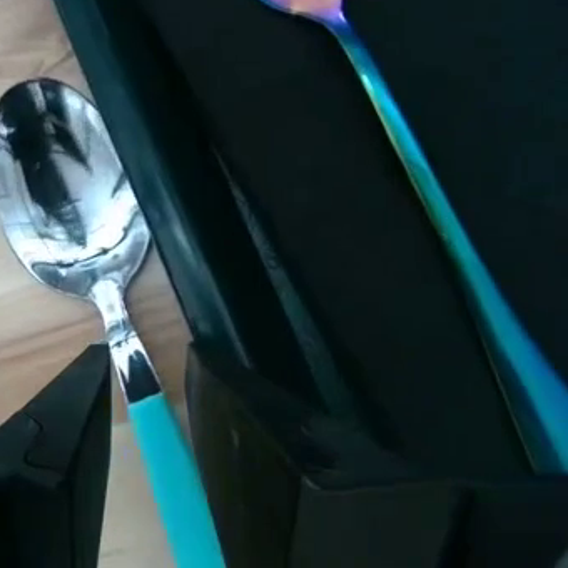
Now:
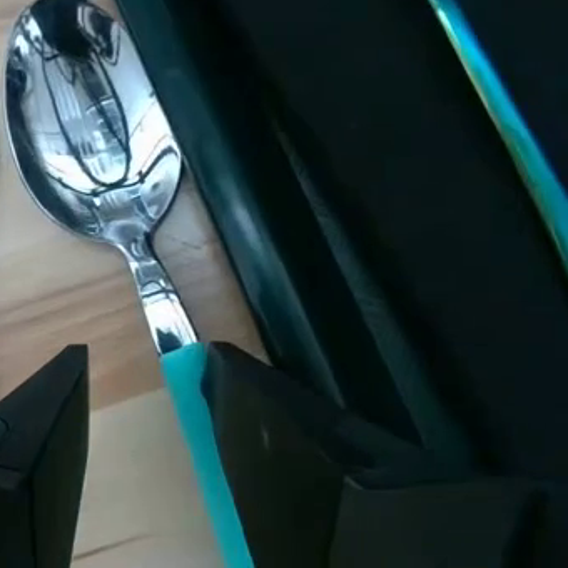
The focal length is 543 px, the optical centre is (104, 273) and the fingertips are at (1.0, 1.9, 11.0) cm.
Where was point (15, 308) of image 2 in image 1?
[1, 347]
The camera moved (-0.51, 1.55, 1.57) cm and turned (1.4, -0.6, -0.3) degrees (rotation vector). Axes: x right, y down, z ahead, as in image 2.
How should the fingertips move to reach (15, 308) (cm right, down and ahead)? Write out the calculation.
Match in image 1: (1, 347)
Lens distortion: small
With the camera's turn undone = (1, 347) rotated by (-1.4, 0.6, 0.3) degrees = (6, 360)
Disparity in y = 360 − 308 = 52 px
Pixels from centre = 360 − 273 = 87 px
Depth = (focal length × move down − pixels from centre × move ahead) / disparity = (543 × 1.55 − 87 × 1.57) / 52 = (841.65 − 136.59) / 52 = 705.06 / 52 = 13.6 cm
Right of the camera = (x − centre x) × depth / focal length = (15 − 104) × 13.6 / 543 = -2.2 cm
Down from the camera = (y − centre y) × depth / focal length = (308 − 273) × 13.6 / 543 = 0.9 cm
Offset = (right, down, depth) − fingertips = (-2.2, 0.9, 13.6) − (1.0, 1.9, 11.0) = (-3.2, -1.0, 2.6) cm
If I closed now, would that point be between the fingertips? no
